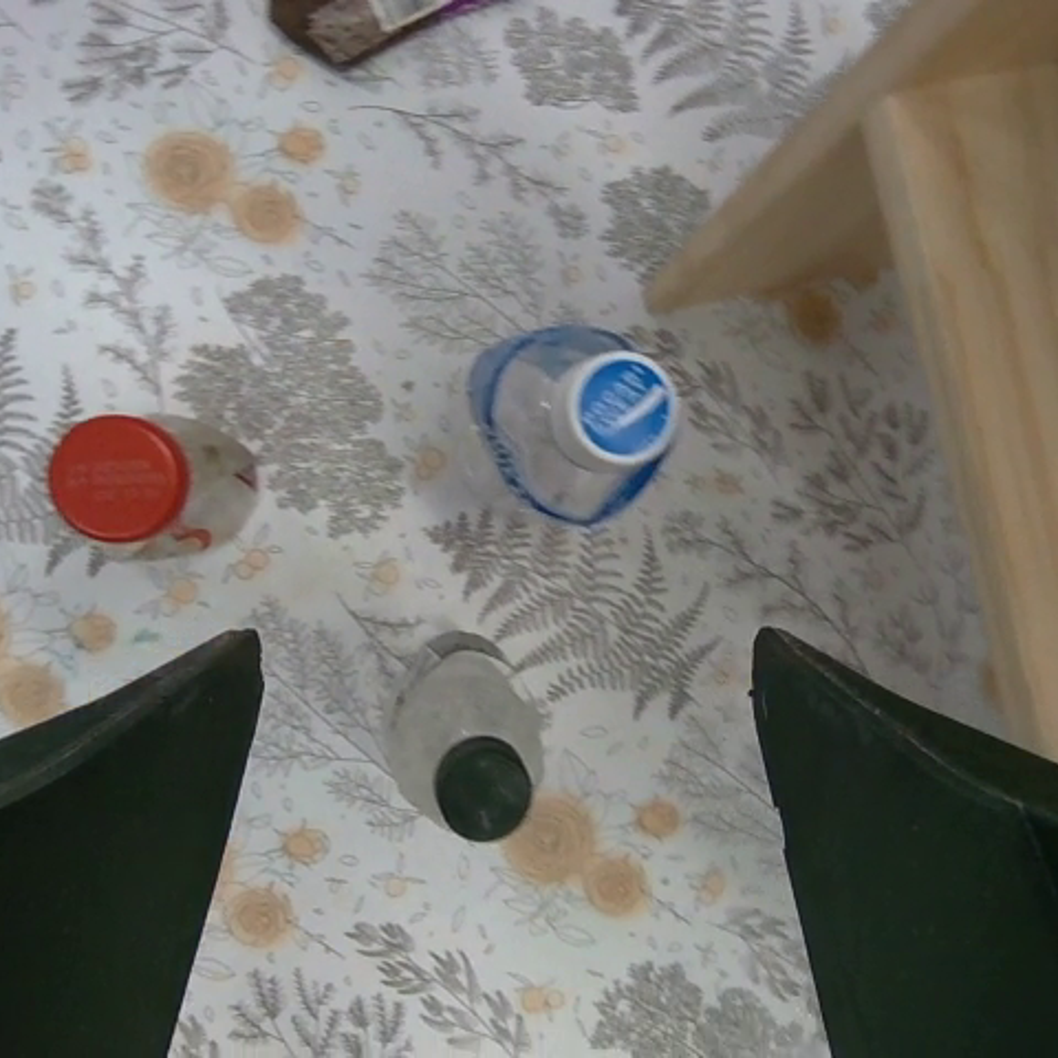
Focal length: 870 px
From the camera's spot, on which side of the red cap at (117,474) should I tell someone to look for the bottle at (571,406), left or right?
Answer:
right
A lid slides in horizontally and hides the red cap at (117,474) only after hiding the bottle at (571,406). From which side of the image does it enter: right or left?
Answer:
right
